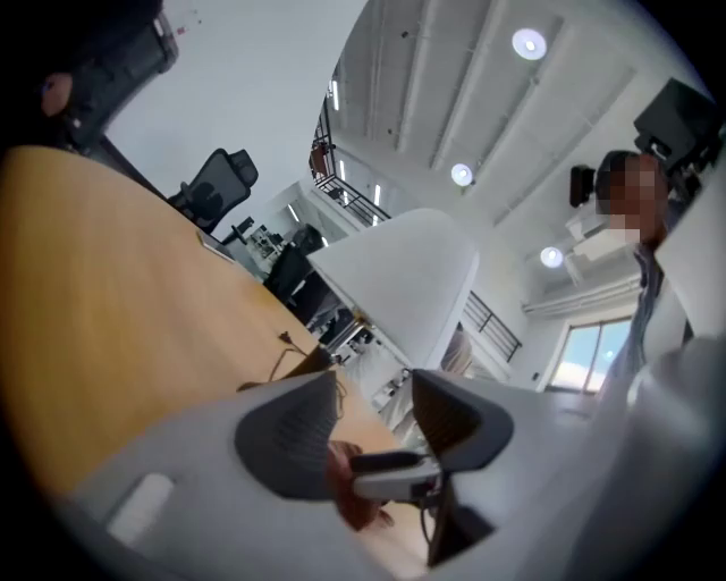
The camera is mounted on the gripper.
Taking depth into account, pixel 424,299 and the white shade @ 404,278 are 2.4 centimetres apart.
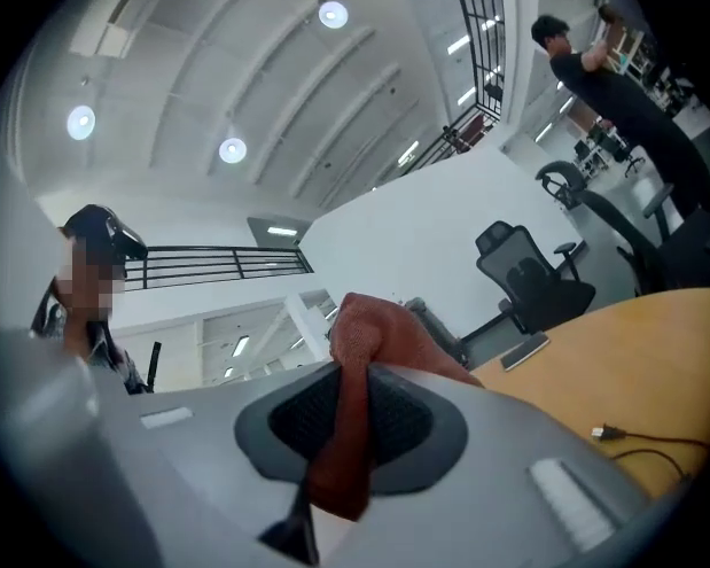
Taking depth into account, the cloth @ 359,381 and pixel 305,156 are 500.2 centimetres apart.
